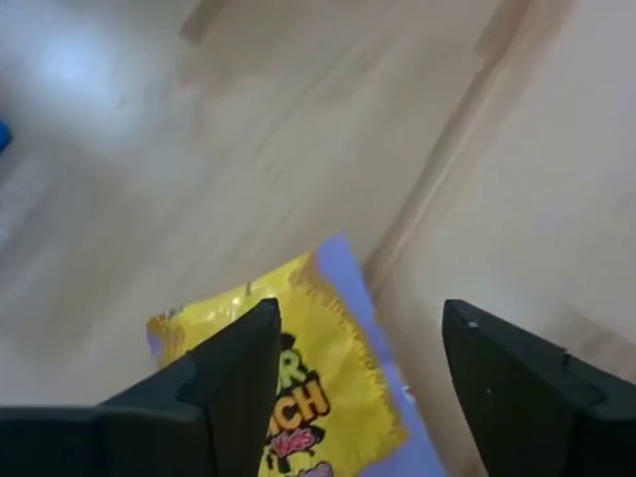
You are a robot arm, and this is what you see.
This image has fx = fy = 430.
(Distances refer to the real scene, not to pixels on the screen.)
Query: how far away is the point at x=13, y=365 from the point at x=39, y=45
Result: 134 mm
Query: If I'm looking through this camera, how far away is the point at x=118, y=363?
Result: 151 mm
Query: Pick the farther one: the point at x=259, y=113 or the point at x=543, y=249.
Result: the point at x=259, y=113
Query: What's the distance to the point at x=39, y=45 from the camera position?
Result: 188 mm
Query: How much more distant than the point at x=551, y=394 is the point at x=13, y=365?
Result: 95 mm
